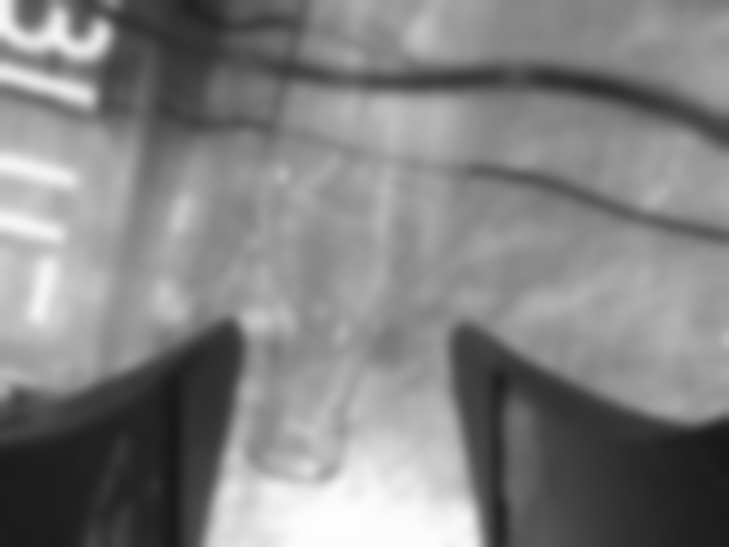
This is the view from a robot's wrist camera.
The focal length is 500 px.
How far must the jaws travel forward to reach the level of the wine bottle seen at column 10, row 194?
0.019 metres.
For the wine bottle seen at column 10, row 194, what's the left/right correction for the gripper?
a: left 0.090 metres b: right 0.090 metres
a
